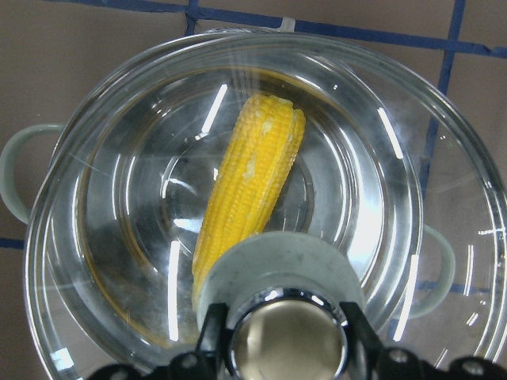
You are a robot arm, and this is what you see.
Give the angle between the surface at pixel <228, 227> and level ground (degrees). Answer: 6
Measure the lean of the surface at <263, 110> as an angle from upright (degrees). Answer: 67
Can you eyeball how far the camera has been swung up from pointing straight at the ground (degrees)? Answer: 11
